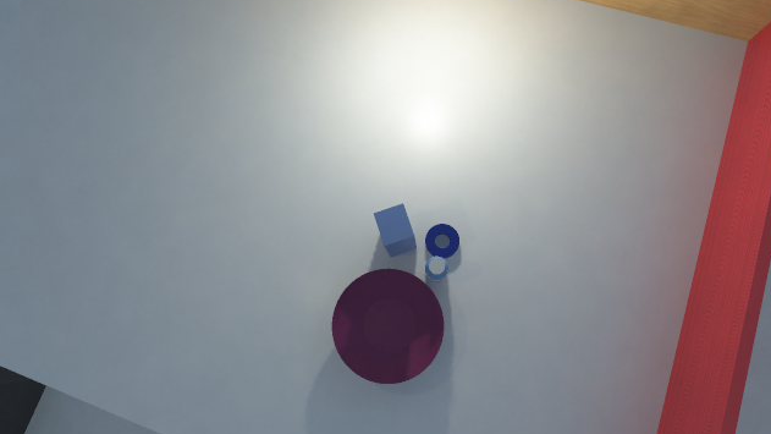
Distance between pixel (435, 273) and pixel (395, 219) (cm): 12.9
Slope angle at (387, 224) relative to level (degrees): 0
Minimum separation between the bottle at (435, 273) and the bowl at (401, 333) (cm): 1.4
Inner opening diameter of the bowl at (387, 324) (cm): 21.2
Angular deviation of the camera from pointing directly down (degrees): 13
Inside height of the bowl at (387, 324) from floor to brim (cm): 5.5
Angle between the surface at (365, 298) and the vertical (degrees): 53
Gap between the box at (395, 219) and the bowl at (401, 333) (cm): 3.0
